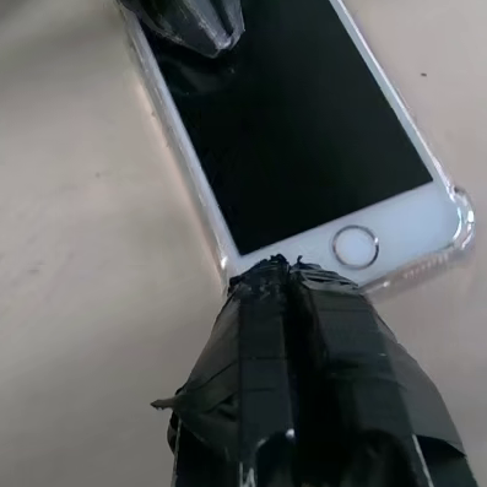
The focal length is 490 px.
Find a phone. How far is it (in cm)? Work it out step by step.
Location: (367, 187)
Endpoints: (192, 178), (392, 89)
Size in pixels = √((392 − 192)² + (178 − 89)²) = 219 px
Physical size ≈ 5.5 cm
Distance = focal length × physical size ÷ size in pixels = 490 × 5.5 ÷ 219 = 12.3 cm
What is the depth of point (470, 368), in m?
0.099
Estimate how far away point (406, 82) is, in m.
0.121
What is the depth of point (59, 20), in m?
0.126
